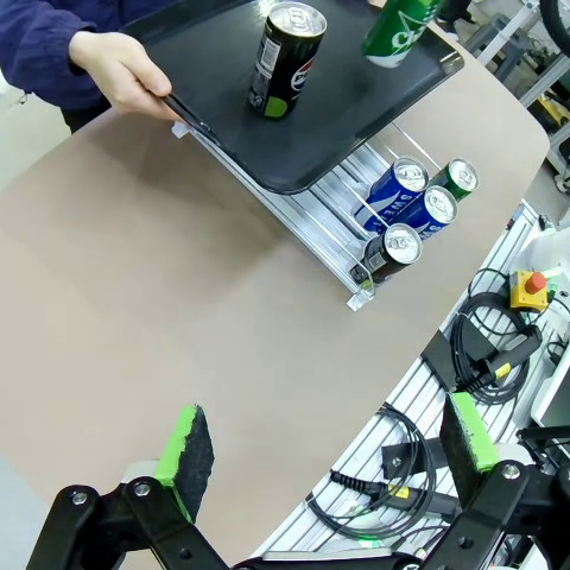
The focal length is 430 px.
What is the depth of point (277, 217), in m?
0.604
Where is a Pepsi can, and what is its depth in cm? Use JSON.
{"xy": [403, 183], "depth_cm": 50.8}
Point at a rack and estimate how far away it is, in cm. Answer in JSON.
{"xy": [318, 214], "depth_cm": 61.7}
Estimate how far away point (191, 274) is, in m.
0.550
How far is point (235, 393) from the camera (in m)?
0.526
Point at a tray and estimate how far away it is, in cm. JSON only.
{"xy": [202, 42], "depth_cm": 46.8}
